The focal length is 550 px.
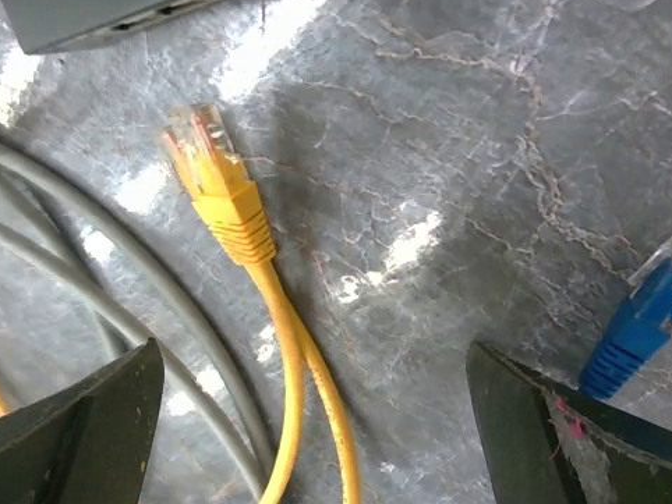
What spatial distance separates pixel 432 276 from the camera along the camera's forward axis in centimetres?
14.7

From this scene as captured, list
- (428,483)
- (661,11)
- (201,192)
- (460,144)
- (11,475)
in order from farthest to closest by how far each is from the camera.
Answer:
(428,483) > (201,192) > (460,144) > (661,11) > (11,475)

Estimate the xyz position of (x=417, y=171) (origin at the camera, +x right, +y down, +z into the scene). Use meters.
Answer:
(0.020, -0.020, 0.138)

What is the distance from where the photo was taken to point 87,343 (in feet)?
0.714

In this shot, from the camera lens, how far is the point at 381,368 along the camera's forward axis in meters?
0.166

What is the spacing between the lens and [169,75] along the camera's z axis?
0.155 metres

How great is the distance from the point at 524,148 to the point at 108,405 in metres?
0.107

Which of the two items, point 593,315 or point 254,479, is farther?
point 254,479

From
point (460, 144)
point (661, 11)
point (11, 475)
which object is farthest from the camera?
point (460, 144)

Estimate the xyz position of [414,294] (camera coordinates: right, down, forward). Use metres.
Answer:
(0.022, 0.012, 0.152)

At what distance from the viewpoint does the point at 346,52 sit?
5.27 inches

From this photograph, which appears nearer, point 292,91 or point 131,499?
point 131,499

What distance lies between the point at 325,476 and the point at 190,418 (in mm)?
59

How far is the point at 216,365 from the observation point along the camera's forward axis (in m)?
0.185

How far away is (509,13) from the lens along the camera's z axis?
118 millimetres

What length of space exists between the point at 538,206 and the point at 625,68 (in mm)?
33

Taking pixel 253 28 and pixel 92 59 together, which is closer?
pixel 253 28

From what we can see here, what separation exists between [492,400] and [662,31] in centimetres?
8.5

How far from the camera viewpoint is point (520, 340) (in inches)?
5.71

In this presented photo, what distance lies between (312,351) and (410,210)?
0.057 metres

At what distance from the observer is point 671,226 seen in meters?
0.121

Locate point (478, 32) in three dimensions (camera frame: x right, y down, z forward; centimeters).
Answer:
(3.1, -4.7, 12.1)

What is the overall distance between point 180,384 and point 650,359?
137 mm
